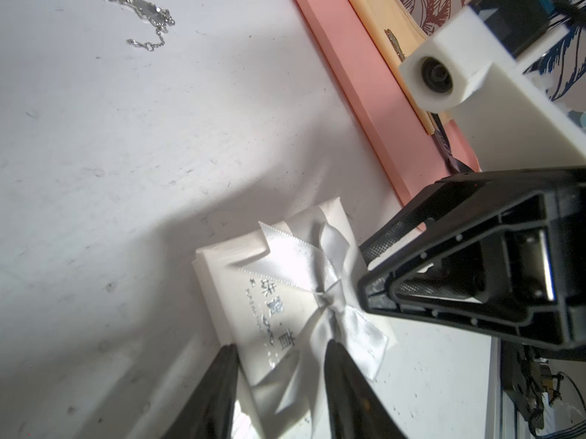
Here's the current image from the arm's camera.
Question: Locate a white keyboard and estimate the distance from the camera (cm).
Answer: Not found.

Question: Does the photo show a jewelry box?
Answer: Yep.

